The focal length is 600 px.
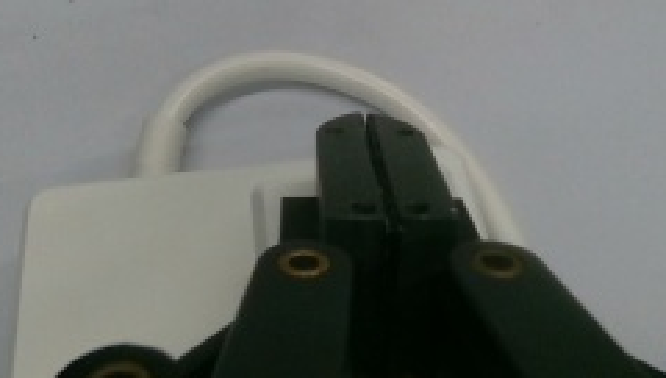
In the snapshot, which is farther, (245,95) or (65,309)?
(245,95)

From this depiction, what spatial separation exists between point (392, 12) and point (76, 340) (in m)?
0.118

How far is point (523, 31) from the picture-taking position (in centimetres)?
17.0

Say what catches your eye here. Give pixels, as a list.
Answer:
- white looped cord (270, 65)

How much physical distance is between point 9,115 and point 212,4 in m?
0.062

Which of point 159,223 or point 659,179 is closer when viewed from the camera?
point 159,223

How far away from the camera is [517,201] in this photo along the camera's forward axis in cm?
14.9

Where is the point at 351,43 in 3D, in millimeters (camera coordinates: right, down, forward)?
(5, -40, 165)

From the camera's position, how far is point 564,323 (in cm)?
6.4

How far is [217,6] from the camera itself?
0.548ft

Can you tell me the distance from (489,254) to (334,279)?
0.020 m

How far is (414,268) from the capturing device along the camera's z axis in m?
0.080

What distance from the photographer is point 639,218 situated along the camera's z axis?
5.85 inches

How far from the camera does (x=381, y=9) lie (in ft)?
0.559

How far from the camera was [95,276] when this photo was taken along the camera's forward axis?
10.8 centimetres

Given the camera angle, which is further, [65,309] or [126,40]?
[126,40]

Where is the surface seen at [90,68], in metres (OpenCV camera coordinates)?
(-0.065, -0.032, 0.155)

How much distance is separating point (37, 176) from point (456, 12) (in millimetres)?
121
